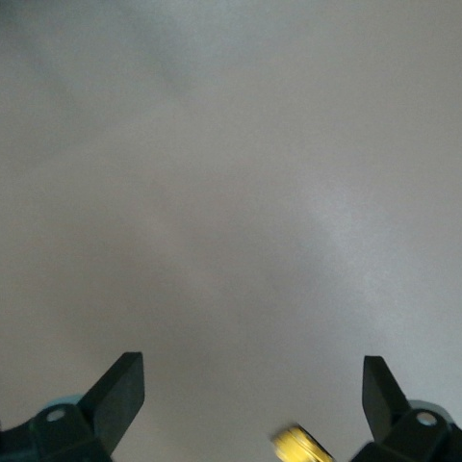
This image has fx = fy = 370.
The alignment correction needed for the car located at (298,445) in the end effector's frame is 0.039 meters right and 0.257 meters down.
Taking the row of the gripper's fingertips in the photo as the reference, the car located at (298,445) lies below it.
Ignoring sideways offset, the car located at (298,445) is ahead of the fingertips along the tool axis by 0.326 meters.
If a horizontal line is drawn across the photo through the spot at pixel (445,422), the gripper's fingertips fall above it.
